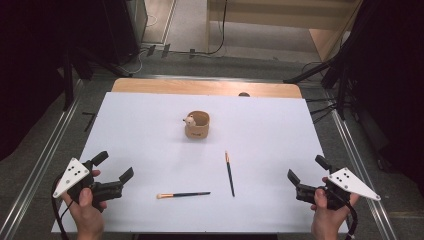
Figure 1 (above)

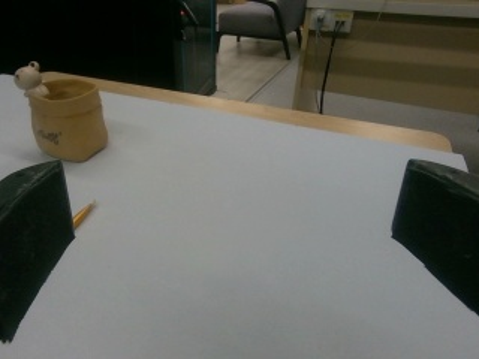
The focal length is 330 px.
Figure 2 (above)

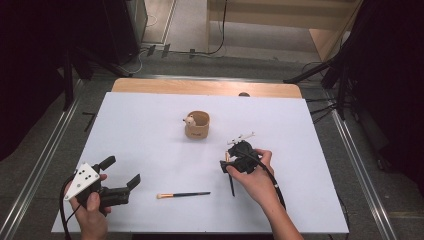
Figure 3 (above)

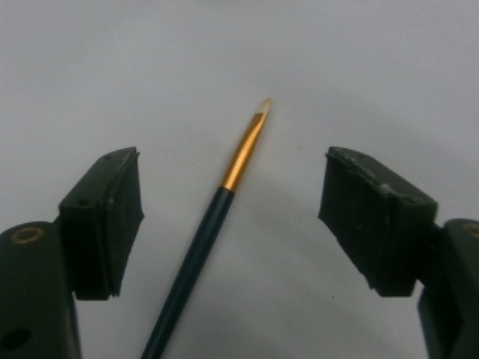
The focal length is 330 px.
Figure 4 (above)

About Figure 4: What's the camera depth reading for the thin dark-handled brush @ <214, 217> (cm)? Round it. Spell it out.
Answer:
thirteen centimetres
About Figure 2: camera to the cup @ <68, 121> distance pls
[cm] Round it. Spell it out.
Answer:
thirty-three centimetres
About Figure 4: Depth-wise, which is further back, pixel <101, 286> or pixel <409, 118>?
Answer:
pixel <409, 118>
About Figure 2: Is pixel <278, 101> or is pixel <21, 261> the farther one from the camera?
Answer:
pixel <278, 101>
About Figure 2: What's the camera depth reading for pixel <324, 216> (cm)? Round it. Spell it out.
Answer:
thirty-one centimetres
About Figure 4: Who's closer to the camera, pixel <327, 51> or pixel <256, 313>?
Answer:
pixel <256, 313>
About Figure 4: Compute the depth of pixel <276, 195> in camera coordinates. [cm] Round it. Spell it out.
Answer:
fourteen centimetres
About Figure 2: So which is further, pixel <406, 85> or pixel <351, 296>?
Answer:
pixel <406, 85>
